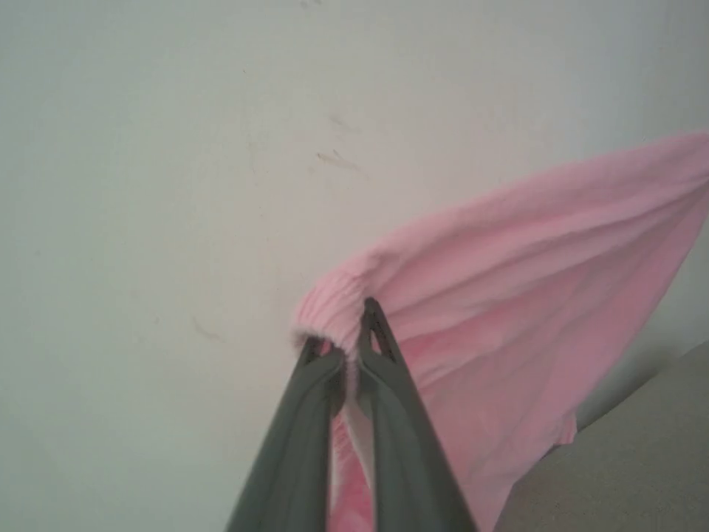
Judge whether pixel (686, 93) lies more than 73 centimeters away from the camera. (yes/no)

No

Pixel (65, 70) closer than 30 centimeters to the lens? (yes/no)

Yes

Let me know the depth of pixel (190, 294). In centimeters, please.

24.0 centimeters

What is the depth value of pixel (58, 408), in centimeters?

22.6 centimeters

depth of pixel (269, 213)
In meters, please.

0.245 meters

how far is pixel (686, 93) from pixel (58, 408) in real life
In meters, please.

0.651 meters

